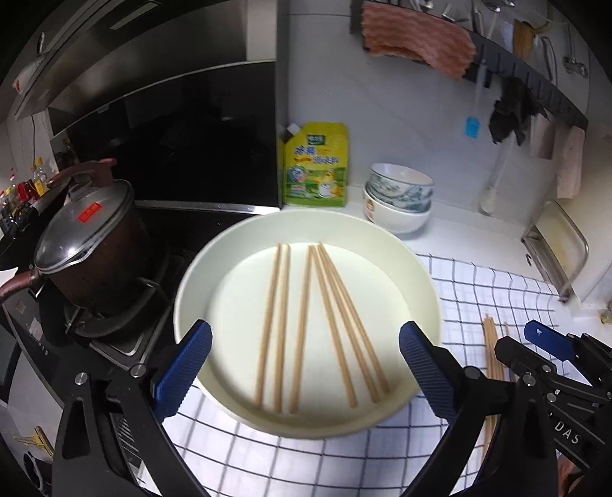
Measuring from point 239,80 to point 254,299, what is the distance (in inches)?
13.40

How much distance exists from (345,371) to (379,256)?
17.1 centimetres

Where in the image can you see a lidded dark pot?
[92, 245]

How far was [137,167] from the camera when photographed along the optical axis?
1.404 feet

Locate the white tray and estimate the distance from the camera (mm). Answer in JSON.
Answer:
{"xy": [214, 268], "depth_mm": 291}

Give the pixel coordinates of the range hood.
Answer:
(161, 77)

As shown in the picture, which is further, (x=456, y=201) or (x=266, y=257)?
(x=456, y=201)

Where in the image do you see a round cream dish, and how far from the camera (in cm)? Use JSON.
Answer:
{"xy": [417, 268], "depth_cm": 27.1}

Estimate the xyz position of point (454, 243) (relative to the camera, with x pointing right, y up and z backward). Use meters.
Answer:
(0.317, 0.028, -0.424)

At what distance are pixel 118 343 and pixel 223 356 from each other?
17.8cm

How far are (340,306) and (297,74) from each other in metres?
0.407

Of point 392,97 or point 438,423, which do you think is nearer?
point 438,423

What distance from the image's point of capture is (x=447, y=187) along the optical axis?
434 millimetres

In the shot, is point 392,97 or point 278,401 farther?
point 392,97

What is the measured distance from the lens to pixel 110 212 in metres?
0.203

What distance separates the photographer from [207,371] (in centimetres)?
20.5

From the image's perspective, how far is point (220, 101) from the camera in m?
0.316

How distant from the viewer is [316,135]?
41.3 cm

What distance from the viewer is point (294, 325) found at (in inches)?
10.52

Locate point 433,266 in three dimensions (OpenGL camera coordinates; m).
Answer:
(0.218, -0.016, -0.356)

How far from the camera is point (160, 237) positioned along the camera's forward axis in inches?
13.07
